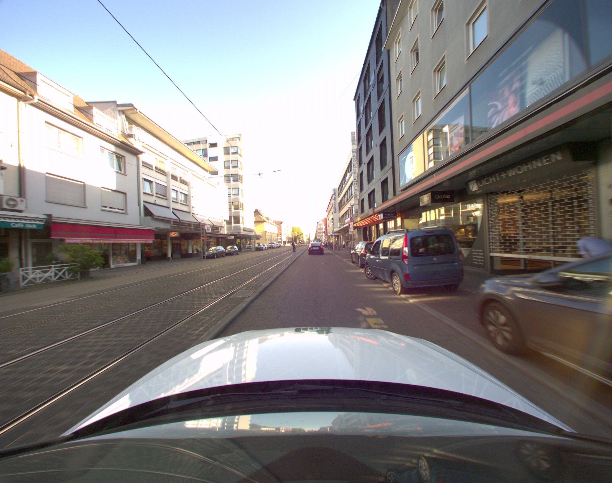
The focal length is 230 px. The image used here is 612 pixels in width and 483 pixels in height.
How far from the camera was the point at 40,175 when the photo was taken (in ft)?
45.6

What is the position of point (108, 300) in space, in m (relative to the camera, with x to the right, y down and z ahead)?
(-5.75, 1.69, 6.51)

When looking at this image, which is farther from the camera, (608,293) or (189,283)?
(189,283)

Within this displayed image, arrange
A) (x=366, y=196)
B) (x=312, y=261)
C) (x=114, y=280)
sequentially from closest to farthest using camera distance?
(x=114, y=280) → (x=312, y=261) → (x=366, y=196)

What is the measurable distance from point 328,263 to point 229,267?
647 cm

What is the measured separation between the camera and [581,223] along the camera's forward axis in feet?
18.1

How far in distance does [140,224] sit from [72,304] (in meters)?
18.7

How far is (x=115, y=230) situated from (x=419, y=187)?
20882mm

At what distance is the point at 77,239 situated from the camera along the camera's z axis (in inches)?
573

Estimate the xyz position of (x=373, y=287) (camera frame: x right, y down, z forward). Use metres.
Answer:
(2.06, 1.52, 7.44)

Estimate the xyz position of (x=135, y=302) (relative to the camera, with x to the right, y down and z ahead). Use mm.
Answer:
(-4602, 1619, 6024)

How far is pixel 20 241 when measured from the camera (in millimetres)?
12808

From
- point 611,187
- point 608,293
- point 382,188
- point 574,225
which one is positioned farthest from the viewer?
point 382,188

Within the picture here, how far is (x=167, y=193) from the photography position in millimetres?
26512

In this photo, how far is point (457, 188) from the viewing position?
383 inches

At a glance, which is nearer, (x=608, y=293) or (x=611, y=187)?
(x=608, y=293)

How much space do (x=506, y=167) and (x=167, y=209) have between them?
96.6 ft

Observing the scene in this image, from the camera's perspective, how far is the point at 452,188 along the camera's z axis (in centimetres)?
981

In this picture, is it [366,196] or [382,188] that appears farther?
[366,196]

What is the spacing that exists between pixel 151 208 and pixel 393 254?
2527cm

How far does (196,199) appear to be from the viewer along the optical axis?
33276 mm

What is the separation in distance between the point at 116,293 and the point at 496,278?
9.93 meters

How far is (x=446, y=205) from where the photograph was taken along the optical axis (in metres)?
11.1
